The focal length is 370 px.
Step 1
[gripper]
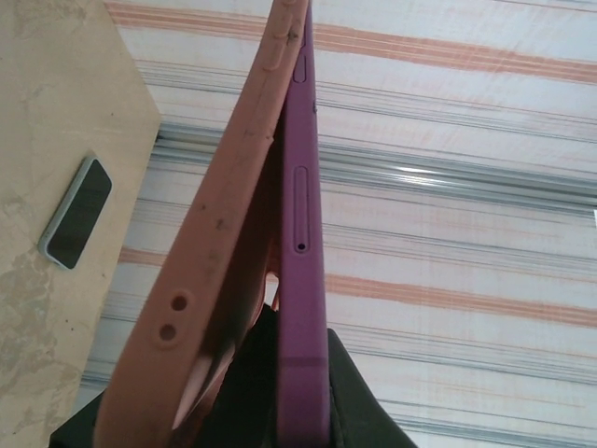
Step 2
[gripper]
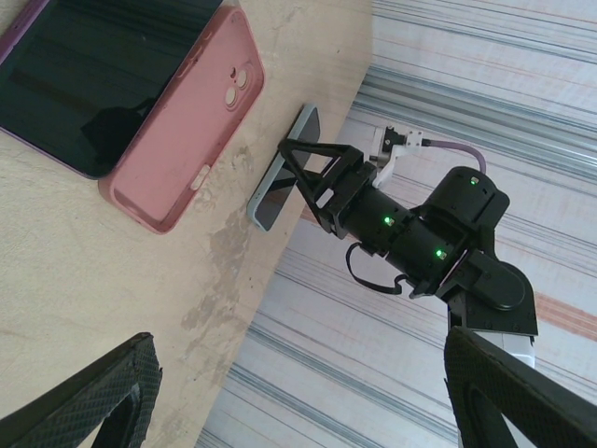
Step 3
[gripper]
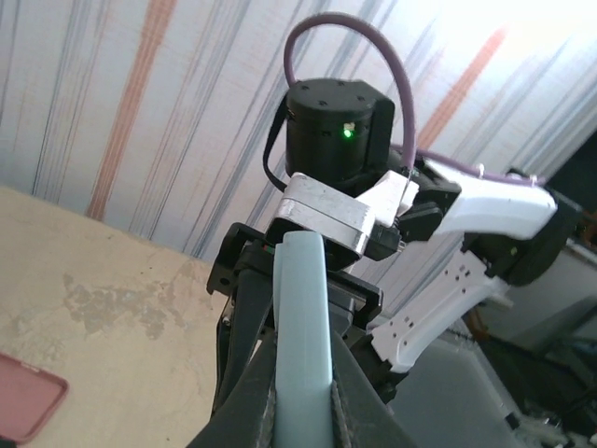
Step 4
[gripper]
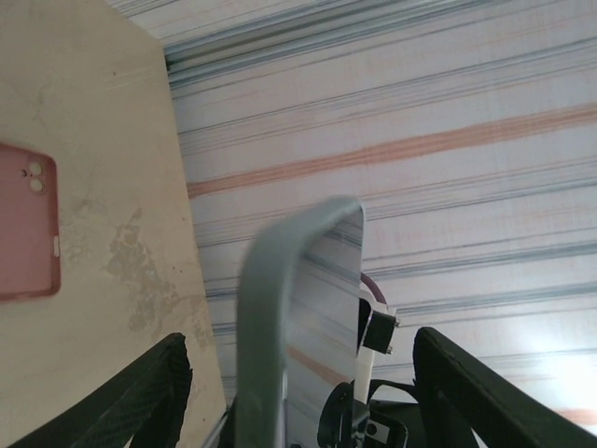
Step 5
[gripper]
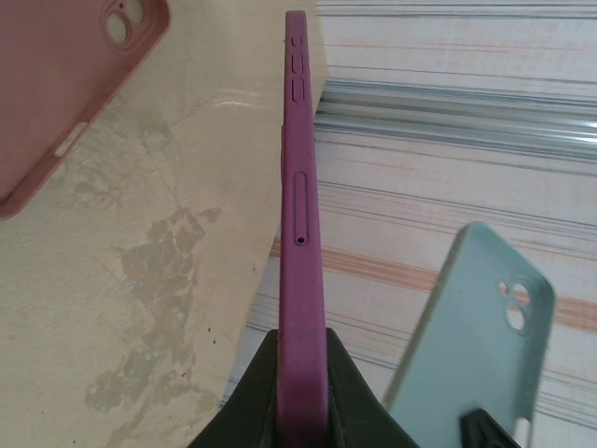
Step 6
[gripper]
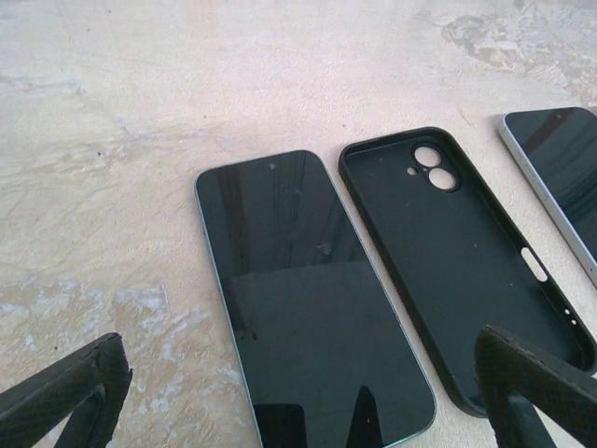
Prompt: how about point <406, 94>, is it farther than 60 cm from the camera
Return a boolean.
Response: False

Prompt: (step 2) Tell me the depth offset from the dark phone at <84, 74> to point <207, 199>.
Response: 14.8 cm

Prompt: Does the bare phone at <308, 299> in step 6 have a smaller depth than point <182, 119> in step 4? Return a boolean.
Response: True

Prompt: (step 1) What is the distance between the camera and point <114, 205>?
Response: 59.3 cm

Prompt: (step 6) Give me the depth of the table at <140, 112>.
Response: 22.7 cm

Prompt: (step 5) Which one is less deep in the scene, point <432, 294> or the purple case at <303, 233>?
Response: The purple case at <303, 233>

